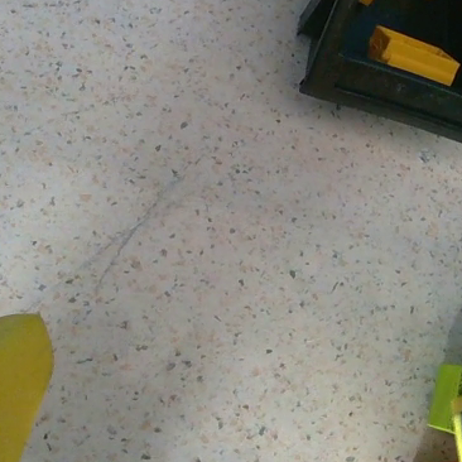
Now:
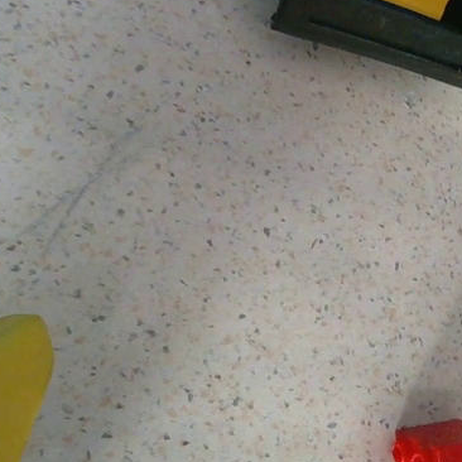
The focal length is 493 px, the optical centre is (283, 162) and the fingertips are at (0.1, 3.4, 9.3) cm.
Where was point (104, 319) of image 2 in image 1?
[146, 349]
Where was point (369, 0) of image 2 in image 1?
[386, 68]
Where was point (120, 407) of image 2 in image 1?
[158, 430]
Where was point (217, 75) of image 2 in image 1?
[251, 131]
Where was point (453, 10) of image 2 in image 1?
out of view
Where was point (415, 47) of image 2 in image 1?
[428, 109]
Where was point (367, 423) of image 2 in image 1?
[384, 459]
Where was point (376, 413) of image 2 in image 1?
[392, 450]
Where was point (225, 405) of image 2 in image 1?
[252, 434]
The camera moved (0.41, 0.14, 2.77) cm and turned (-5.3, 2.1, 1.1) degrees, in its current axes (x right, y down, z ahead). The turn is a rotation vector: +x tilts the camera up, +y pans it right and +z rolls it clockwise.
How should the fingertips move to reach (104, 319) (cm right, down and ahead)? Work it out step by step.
Match in image 1: (146, 349)
Lens distortion: small
Corrected for the turn = (146, 349) rotated by (5.3, -2.1, -1.1) degrees = (134, 303)
Shift in x = 134 - 104 = 30 px
Pixels from centre = 134 - 283 = -149 px
Depth = (focal length · move right - pixels from centre · move ahead) / shift = (493 · 0.41 - (-149) · 2.77) / 30 = (202.13 - (-412.73)) / 30 = 614.86 / 30 = 20.5 cm
Right of the camera = (x - centre x) · depth / focal length = (104 - 283) · 20.5 / 493 = -7.4 cm
Down from the camera = (y - centre y) · depth / focal length = (319 - 162) · 20.5 / 493 = 6.5 cm
From the fingertips = (right, down, depth) - fingertips = (-7.4, 6.5, 20.5) - (0.1, 3.4, 9.3) = (-7.5, 3.1, 11.2) cm
Between the fingers? no
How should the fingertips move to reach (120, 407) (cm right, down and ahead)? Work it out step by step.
Match in image 1: (158, 430)
Lens distortion: small
Corrected for the turn = (158, 430) rotated by (5.3, -2.1, -1.1) degrees = (149, 378)
Shift in x = 149 - 120 = 29 px
Pixels from centre = 149 - 283 = -134 px
Depth = (focal length · move right - pixels from centre · move ahead) / shift = (493 · 0.41 - (-134) · 2.77) / 29 = (202.13 - (-371.18)) / 29 = 573.31 / 29 = 19.8 cm
Right of the camera = (x - centre x) · depth / focal length = (120 - 283) · 19.8 / 493 = -6.5 cm
Down from the camera = (y - centre y) · depth / focal length = (407 - 162) · 19.8 / 493 = 9.8 cm
From the fingertips = (right, down, depth) - fingertips = (-6.5, 9.8, 19.8) - (0.1, 3.4, 9.3) = (-6.6, 6.4, 10.5) cm
Between the fingers? no
